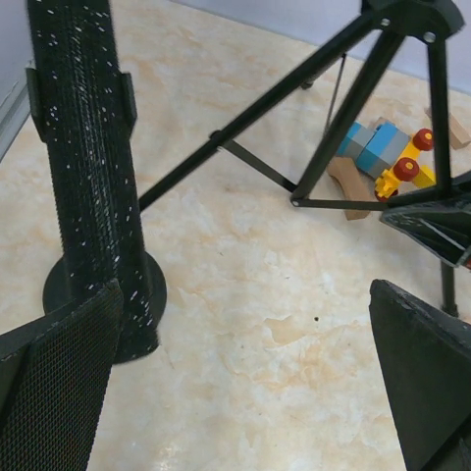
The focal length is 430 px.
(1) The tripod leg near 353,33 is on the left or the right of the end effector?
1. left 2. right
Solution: 2. right
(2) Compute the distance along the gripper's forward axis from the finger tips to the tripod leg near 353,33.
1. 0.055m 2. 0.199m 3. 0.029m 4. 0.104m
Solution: 2. 0.199m
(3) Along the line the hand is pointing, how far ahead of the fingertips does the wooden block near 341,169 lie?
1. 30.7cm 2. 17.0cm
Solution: 1. 30.7cm
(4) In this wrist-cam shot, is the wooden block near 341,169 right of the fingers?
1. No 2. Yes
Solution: 2. Yes
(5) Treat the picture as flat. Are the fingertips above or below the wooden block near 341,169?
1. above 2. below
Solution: 2. below
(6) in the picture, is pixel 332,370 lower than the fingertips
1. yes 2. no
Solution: 1. yes
